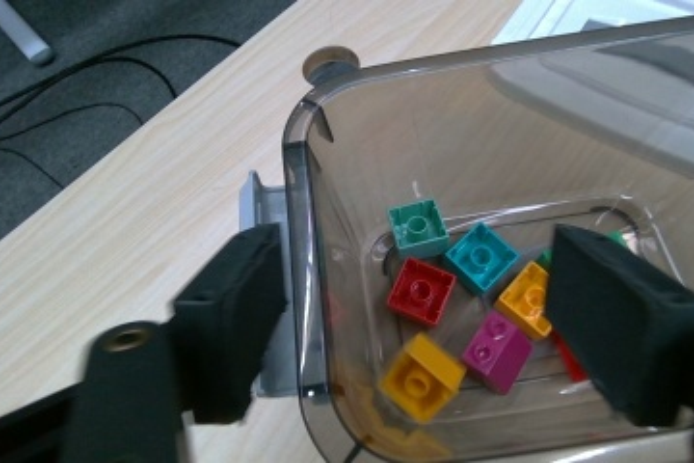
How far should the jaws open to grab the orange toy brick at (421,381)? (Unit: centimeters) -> 3.4 cm wide.
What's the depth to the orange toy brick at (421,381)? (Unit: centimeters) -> Its depth is about 22.3 cm.
